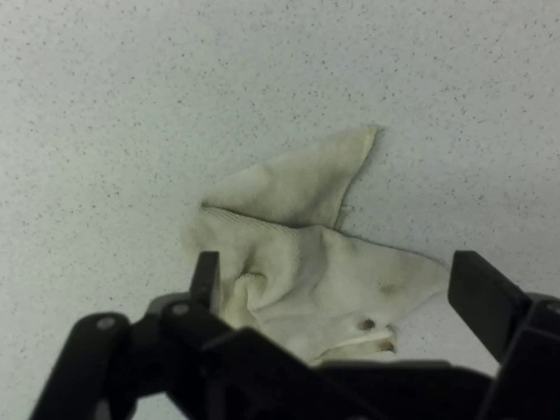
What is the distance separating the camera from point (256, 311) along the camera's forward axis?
1.130ft

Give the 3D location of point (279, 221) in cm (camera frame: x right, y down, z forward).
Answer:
(-0.1, 0.9, 32.8)

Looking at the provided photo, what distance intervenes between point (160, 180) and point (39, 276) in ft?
0.423

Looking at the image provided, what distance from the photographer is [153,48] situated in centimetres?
27.7

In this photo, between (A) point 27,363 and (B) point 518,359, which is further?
(A) point 27,363

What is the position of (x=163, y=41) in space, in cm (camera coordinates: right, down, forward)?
(-7.6, -11.1, 27.6)

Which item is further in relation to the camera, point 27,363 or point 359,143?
point 27,363

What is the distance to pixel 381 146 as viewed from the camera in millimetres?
323

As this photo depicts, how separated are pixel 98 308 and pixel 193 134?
16.9 centimetres

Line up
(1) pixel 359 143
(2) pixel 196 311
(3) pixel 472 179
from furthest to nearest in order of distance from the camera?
(3) pixel 472 179 → (1) pixel 359 143 → (2) pixel 196 311

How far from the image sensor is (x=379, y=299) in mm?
368

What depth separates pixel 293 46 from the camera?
28.8 centimetres

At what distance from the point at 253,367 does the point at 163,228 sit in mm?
256

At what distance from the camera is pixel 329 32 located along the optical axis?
288mm

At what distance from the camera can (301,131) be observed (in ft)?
1.021

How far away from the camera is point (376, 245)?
35.1cm

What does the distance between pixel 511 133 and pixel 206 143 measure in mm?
225

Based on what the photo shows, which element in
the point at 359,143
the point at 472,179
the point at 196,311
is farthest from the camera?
the point at 472,179

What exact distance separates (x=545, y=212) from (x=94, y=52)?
1.187 ft

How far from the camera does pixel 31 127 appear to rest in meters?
0.286

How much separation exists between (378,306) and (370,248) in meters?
0.057

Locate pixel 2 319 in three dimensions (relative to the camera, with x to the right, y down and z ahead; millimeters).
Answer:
(-231, 92, 341)
